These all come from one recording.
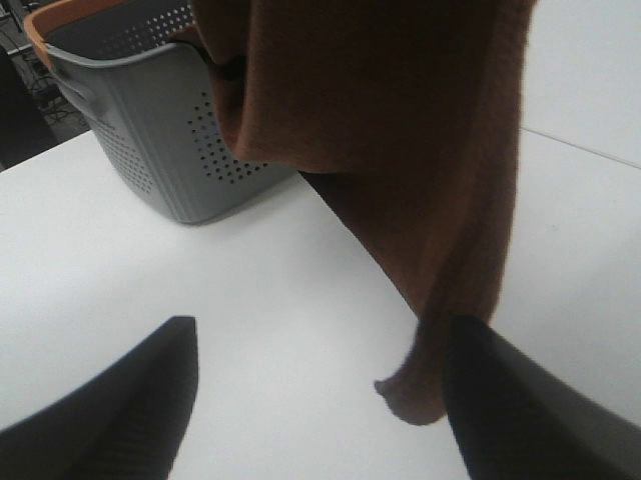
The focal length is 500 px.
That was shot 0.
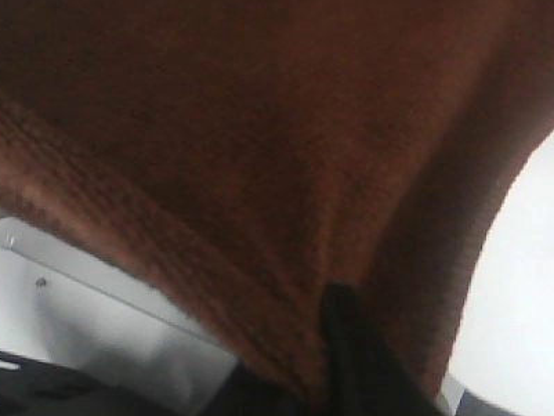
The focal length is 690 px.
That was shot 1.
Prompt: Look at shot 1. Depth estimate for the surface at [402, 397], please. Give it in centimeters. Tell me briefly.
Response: Depth: 8.4 centimeters.

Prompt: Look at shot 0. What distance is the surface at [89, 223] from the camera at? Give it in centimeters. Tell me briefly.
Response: Its depth is about 48.3 centimeters.

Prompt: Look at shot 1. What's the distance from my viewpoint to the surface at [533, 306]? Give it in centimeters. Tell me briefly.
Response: 32.2 centimeters.

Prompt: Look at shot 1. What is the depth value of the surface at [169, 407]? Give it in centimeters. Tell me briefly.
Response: 66.3 centimeters from the camera.

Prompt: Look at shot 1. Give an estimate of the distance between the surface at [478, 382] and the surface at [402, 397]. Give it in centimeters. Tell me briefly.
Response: Approximately 28.1 centimeters.

